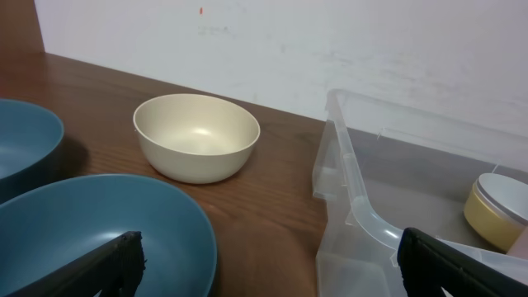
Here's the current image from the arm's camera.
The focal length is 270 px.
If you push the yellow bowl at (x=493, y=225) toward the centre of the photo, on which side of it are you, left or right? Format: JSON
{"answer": "right"}

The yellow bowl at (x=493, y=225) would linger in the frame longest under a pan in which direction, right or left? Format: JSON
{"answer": "right"}

